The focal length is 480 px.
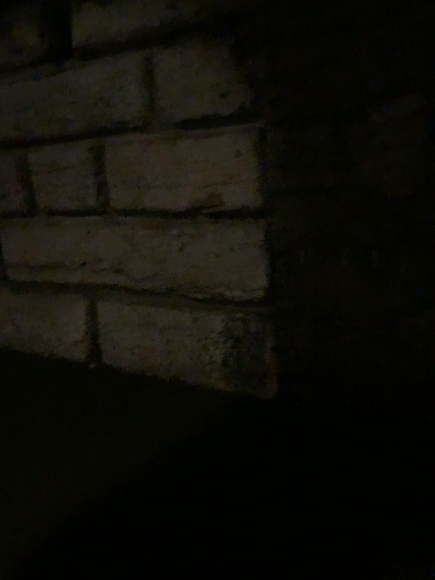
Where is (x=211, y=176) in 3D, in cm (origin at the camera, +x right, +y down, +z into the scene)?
(-3, -54, 244)

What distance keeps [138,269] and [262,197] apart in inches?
36.2

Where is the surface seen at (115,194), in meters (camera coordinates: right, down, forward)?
(-0.58, -0.51, 2.77)

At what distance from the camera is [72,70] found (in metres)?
2.75

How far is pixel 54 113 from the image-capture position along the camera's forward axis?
112 inches

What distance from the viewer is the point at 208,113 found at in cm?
238

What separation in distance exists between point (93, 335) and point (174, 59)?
173cm

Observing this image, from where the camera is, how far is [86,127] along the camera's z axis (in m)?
2.78

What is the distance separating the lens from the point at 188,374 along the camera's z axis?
110 inches

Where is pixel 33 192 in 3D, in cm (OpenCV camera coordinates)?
(-118, -59, 311)

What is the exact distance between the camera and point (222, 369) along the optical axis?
2680mm

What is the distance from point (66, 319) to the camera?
322 cm

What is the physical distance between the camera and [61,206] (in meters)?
3.00

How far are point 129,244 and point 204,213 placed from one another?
0.56 meters

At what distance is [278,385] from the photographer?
2.59 metres
